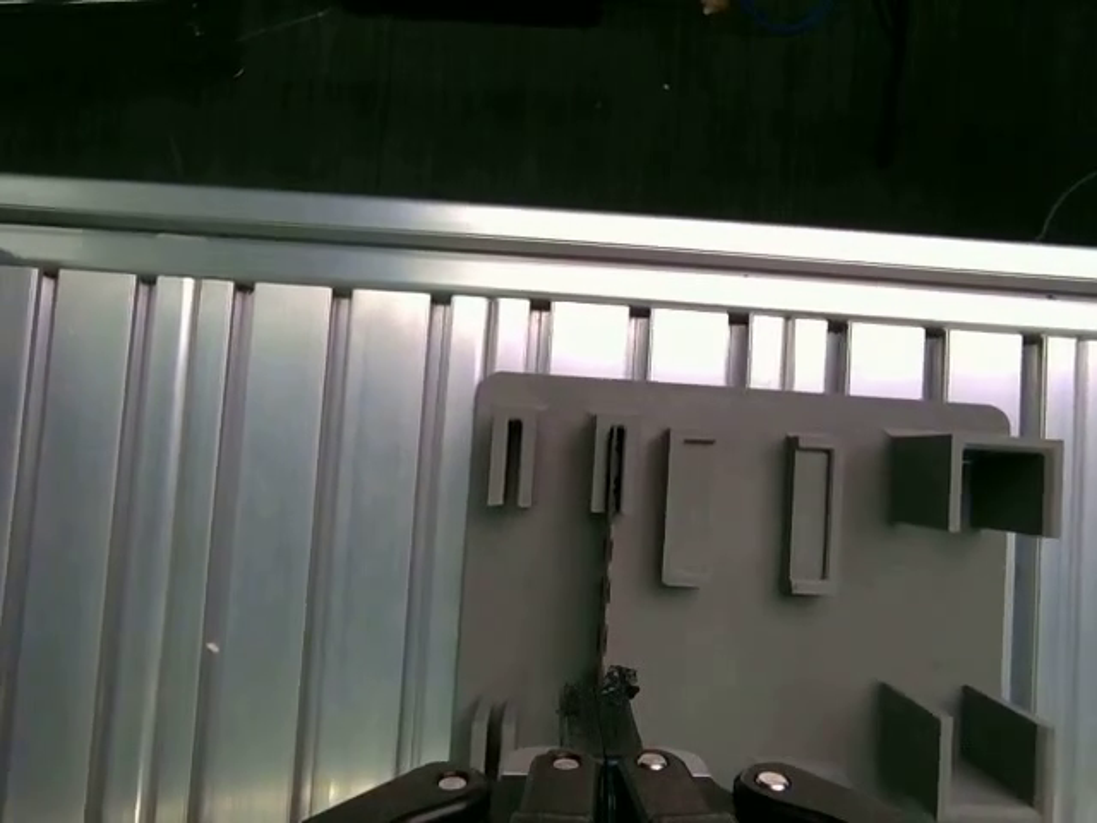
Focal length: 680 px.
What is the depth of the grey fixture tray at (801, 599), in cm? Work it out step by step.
Real size ≈ 20.8 cm
Edge pixels: (465, 579), (1004, 616)
Size in pixels = sqrt((1004 - 465)^2 + (616 - 579)^2) = 540 px
Distance = focal length * real size / size in pixels = 680 * 20.8 / 540 = 26.2 cm
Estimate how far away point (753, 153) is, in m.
1.104
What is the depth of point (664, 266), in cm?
27.2
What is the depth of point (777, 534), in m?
0.260
